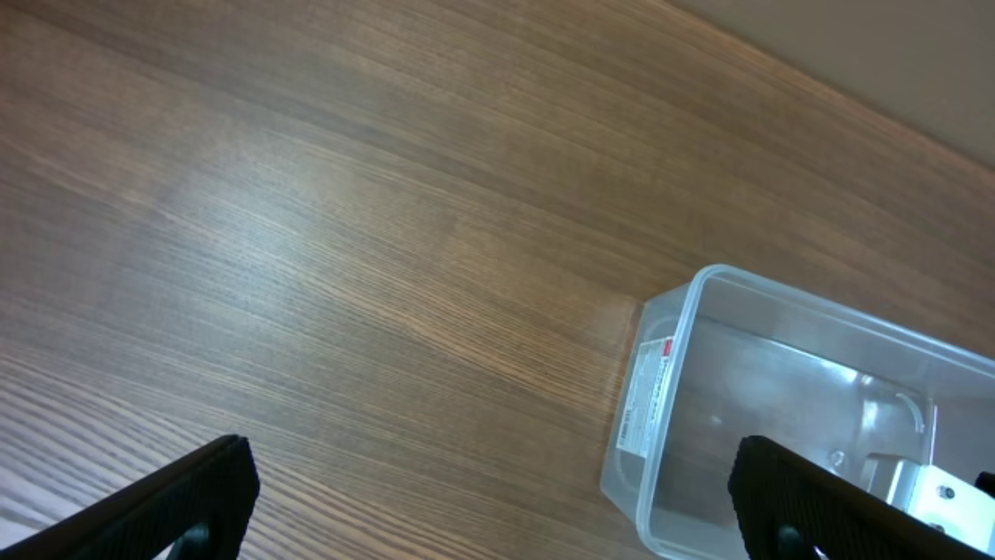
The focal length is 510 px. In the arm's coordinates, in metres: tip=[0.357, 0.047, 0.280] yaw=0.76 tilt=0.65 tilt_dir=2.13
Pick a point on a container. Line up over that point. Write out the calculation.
Container: pixel (762, 360)
Spot straight below the gripper: (437, 395)
Error right in the picture ≈ 0.275 m
Error up in the picture ≈ 0.030 m
Picture right, in the arm's axes = (cos(yaw), sin(yaw)) = (cos(0.76), sin(0.76)) = (0.725, 0.689)
Picture up, in the arm's axes = (-sin(yaw), cos(yaw)) = (-0.689, 0.725)
Move = error right × picture right + error up × picture up = 0.275 × (0.725, 0.689) + 0.030 × (-0.689, 0.725) = (0.179, 0.211) m
New position = tip + move = (0.357, 0.047) + (0.179, 0.211) = (0.536, 0.258) m
Distance to move = √(0.179² + 0.211²) = 0.277 m
Lined up to begin with (within 0.02 m)? 0.277 ≥ 0.02, so no
